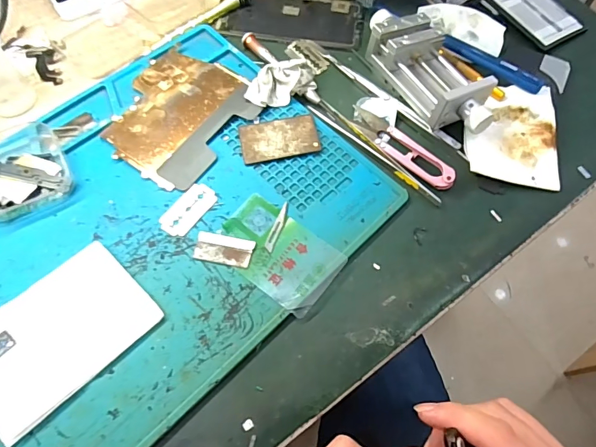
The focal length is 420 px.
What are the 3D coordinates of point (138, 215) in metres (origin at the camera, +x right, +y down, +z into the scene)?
(-0.113, -0.006, 0.310)

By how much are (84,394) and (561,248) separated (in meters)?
1.183

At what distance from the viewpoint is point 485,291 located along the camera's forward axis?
1.040 meters

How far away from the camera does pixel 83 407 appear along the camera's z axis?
0.256 metres

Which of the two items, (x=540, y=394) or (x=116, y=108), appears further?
(x=540, y=394)

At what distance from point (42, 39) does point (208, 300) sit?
29.2cm

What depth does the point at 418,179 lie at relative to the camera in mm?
312

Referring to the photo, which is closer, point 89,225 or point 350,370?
point 350,370

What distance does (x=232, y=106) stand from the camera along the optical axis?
34.2 cm

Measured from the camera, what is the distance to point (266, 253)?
0.292 meters

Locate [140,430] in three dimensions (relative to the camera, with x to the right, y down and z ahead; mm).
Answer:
(-88, 118, 249)

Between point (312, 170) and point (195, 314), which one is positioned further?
point (312, 170)

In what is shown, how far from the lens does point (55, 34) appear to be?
1.282 ft

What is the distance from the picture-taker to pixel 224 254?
0.292m

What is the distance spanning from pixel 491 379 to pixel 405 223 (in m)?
0.842

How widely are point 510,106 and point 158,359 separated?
1.077 feet

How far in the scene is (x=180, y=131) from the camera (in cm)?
33.6

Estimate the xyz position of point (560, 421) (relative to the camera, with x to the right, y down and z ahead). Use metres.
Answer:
(0.615, 0.463, 0.926)

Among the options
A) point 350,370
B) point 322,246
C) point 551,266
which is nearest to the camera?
point 350,370

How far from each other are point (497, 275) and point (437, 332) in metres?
0.227

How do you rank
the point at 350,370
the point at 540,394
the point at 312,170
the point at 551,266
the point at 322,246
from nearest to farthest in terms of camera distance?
1. the point at 350,370
2. the point at 322,246
3. the point at 312,170
4. the point at 540,394
5. the point at 551,266

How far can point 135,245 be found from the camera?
0.300 m

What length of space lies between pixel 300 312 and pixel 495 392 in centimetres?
88.0
